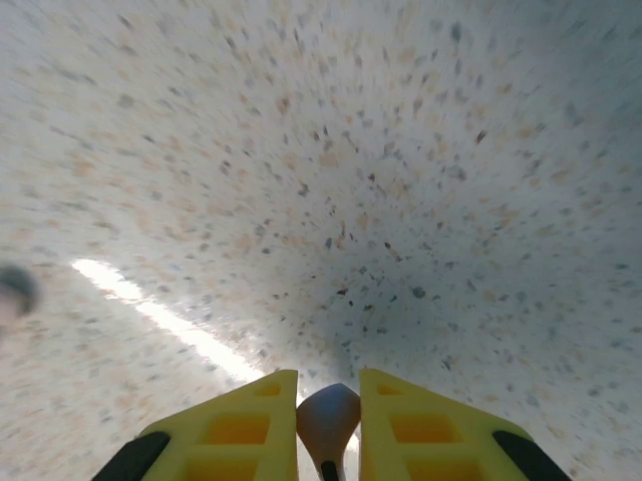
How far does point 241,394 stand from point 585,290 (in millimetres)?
103

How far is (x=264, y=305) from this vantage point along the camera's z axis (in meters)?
0.120

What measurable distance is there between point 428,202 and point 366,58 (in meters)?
0.045

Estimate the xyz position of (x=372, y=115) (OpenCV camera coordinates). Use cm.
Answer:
(1.4, -3.7, 11.2)

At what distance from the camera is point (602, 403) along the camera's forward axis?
0.119 meters

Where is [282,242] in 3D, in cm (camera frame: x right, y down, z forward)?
(-1.2, -0.1, 11.8)

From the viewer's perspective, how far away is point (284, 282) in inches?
4.69

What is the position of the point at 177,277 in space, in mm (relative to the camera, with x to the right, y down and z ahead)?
(-45, 10, 121)

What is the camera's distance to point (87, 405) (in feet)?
0.419

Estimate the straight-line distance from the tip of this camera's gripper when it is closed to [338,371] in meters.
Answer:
0.030

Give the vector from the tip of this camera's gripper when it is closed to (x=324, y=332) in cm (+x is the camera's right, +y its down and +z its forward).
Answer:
(-0.1, -0.8, 2.8)

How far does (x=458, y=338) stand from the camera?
0.119 m

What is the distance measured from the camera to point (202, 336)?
0.403ft

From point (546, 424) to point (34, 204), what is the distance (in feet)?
0.566

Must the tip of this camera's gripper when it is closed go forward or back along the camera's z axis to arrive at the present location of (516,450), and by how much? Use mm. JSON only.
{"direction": "back", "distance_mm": 36}

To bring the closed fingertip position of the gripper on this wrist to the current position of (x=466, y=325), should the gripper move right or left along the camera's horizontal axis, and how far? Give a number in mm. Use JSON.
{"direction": "right", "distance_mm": 42}

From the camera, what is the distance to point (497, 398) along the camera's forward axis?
121mm

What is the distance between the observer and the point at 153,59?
11.3 centimetres

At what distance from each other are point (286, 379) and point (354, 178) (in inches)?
2.34

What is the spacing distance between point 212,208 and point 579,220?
108 mm

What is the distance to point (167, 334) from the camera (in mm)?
123

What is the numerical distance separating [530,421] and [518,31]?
11.5 centimetres
